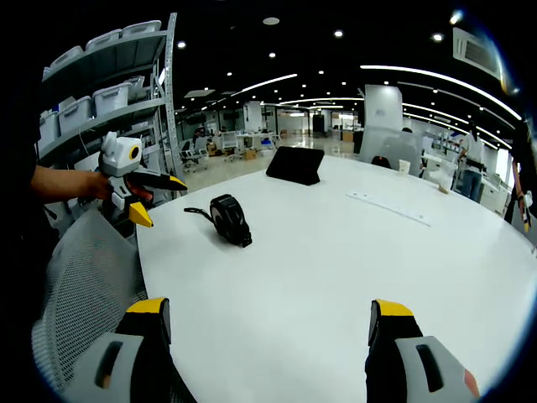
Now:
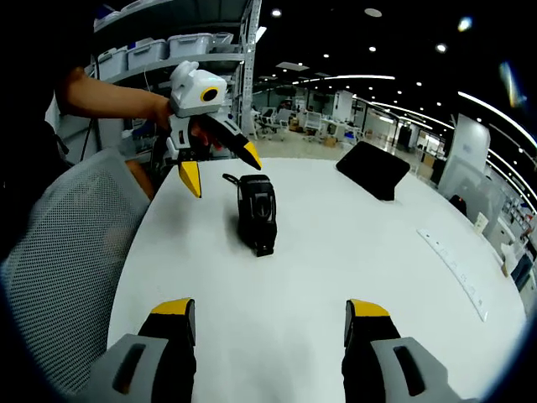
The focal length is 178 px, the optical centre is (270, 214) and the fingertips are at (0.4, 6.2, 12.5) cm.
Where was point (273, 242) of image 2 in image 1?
[250, 235]
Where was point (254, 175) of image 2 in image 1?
[221, 196]
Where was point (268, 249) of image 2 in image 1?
[249, 240]
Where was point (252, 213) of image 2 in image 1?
[231, 219]
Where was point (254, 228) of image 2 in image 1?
[235, 229]
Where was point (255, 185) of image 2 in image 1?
[225, 202]
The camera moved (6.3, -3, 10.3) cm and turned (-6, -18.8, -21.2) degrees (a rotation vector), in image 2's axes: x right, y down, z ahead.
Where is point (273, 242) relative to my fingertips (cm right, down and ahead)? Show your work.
In image 1: (250, 235)
Lens distortion: small
Without the rotation = (250, 235) rotated by (6, 18.8, 21.2) degrees = (305, 219)
Disparity in x = 305 - 273 = 32 px
Pixels from centre = 305 - 270 = 35 px
Depth = (focal length * move right - pixels from centre * move ahead) / disparity = (178 * 6.3 - 35 * 10.3) / 32 = (1121.4 - 360.5) / 32 = 760.9 / 32 = 23.8 cm
Right of the camera: about 0.4 cm
Down from the camera: about 3.9 cm
From the fingertips = (right, down, depth) - fingertips = (0.4, 3.9, 23.8) - (0.4, 6.2, 12.5) = (0.0, -2.3, 11.3) cm
Between the fingers? no
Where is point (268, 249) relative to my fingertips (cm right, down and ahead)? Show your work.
In image 1: (249, 240)
Lens distortion: small
Without the rotation = (249, 240) rotated by (6, 18.8, 21.2) degrees = (302, 223)
Disparity in x = 302 - 268 = 34 px
Pixels from centre = 302 - 270 = 32 px
Depth = (focal length * move right - pixels from centre * move ahead) / disparity = (178 * 6.3 - 32 * 10.3) / 34 = (1121.4 - 329.6) / 34 = 791.8 / 34 = 23.3 cm
Right of the camera = (x - centre x) * depth / focal length = (268 - 270) * 23.3 / 178 = -0.3 cm
Down from the camera = (y - centre y) * depth / focal length = (249 - 214) * 23.3 / 178 = 4.6 cm
From the fingertips = (right, down, depth) - fingertips = (-0.3, 4.6, 23.3) - (0.4, 6.2, 12.5) = (-0.7, -1.6, 10.8) cm
Between the fingers? no
